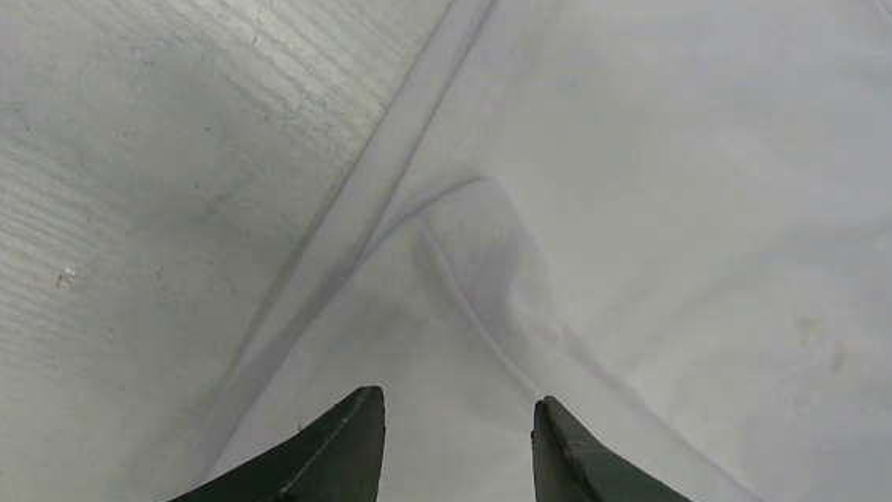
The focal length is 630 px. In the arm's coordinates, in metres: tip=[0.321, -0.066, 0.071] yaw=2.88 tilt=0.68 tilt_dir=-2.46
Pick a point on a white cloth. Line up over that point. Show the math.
White cloth: pixel (667, 186)
Where the gripper would land: (386, 331)
Offset right in the image: about 0.105 m
Offset up in the image: about 0.041 m
Image right, in the arm's axes = (cos(yaw), sin(yaw)) = (cos(2.88), sin(2.88)) = (-0.966, 0.259)
Image up, in the arm's axes = (-sin(yaw), cos(yaw)) = (-0.259, -0.966)
Move = offset right * image right + offset up * image up = 0.105 * (-0.966, 0.259) + 0.041 * (-0.259, -0.966) = (-0.112, -0.012) m
Target = tip + move = (0.321, -0.066) + (-0.112, -0.012) = (0.209, -0.078) m
Distance to move = sqrt((-0.112)^2 + (-0.012)^2) = 0.113 m
Lined up before the move (within 0.02 m)? 0.113 >= 0.02, so no
